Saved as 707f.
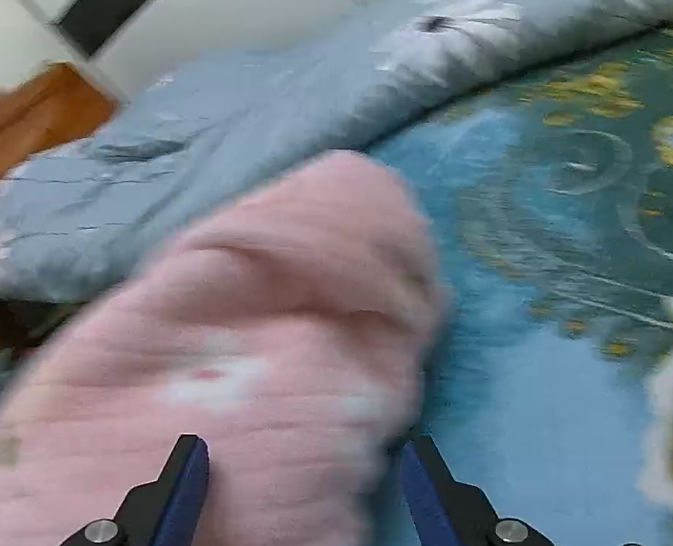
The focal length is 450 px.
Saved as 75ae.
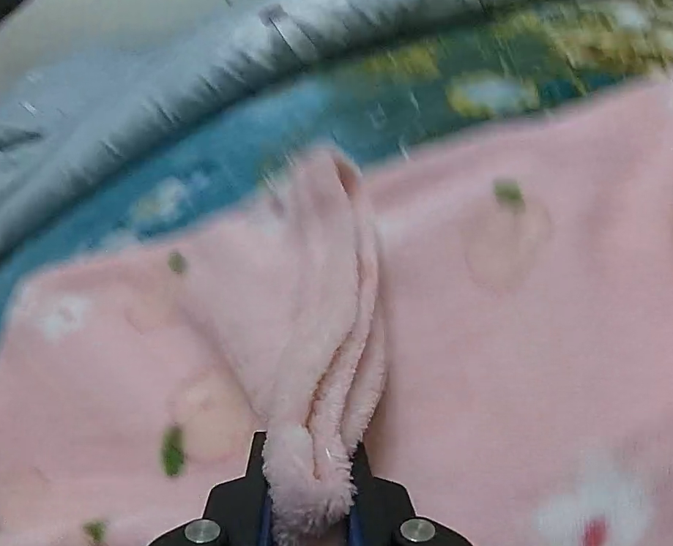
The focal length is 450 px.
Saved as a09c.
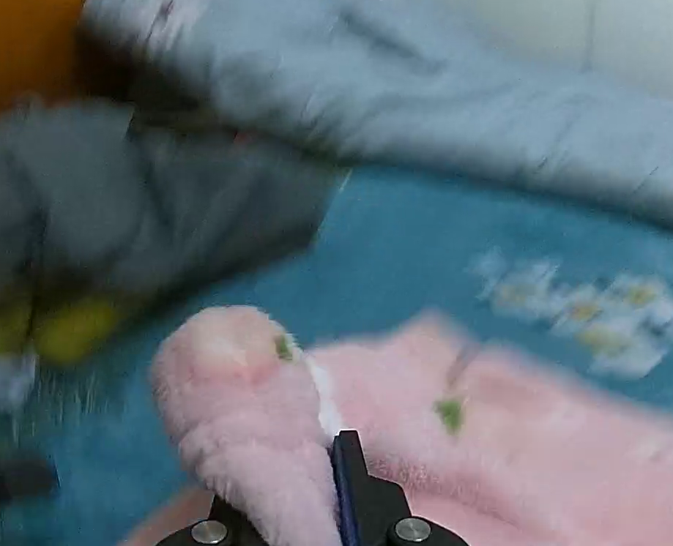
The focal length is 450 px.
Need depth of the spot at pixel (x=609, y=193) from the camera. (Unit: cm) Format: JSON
{"value_cm": 46.3}
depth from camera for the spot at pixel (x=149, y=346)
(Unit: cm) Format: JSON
{"value_cm": 32.4}
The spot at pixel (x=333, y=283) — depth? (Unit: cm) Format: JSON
{"value_cm": 38.7}
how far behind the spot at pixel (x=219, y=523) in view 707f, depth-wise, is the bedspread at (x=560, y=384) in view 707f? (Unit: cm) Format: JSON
{"value_cm": 8.1}
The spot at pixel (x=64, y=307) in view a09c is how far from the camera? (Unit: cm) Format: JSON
{"value_cm": 30.0}
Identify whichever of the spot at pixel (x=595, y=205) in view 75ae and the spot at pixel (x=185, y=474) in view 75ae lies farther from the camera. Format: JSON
{"value": "spot at pixel (x=595, y=205) in view 75ae"}
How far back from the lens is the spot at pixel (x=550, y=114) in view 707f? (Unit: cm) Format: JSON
{"value_cm": 35.2}
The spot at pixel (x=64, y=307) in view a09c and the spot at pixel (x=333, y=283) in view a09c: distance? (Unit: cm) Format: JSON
{"value_cm": 22.4}
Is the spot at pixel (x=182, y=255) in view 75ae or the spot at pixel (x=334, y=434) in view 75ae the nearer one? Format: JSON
{"value": "spot at pixel (x=334, y=434) in view 75ae"}
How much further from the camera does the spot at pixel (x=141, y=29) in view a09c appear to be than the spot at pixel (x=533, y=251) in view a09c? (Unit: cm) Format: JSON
{"value_cm": 15.0}
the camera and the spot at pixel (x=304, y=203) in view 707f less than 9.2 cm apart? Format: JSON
{"value": false}
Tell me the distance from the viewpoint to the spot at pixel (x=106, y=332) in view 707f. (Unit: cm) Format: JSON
{"value_cm": 13.2}
